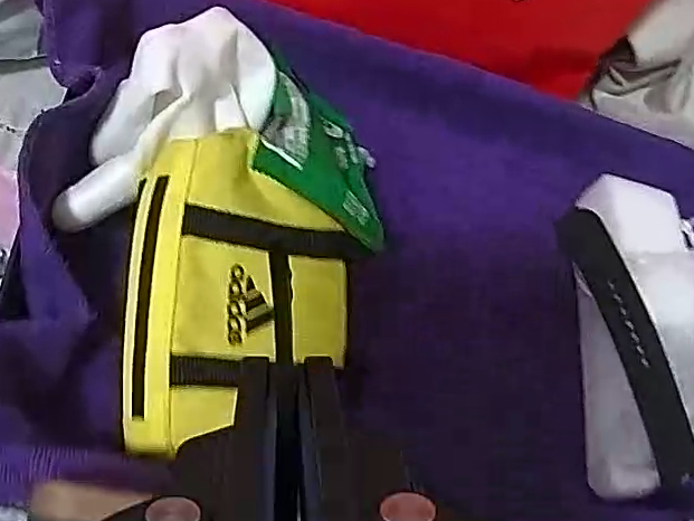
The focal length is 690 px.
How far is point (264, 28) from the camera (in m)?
0.293
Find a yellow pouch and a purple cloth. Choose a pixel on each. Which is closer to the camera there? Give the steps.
Yellow pouch: pixel (238, 272), depth ≈ 22.1 cm
Purple cloth: pixel (462, 322), depth ≈ 27.4 cm
Comparison: 22.1 < 27.4
Closer: yellow pouch
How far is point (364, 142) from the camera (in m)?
0.308
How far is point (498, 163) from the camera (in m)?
0.327
